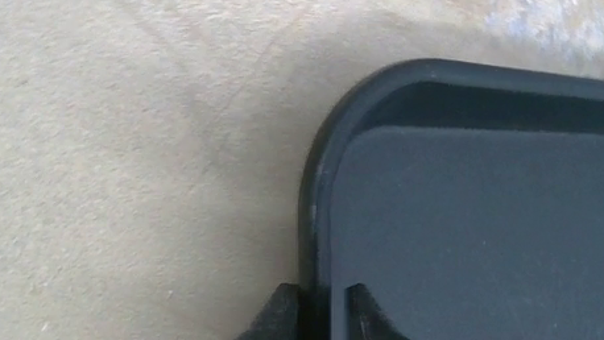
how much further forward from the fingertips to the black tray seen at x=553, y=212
5.0 cm.
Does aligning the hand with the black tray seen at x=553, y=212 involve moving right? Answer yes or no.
Yes.
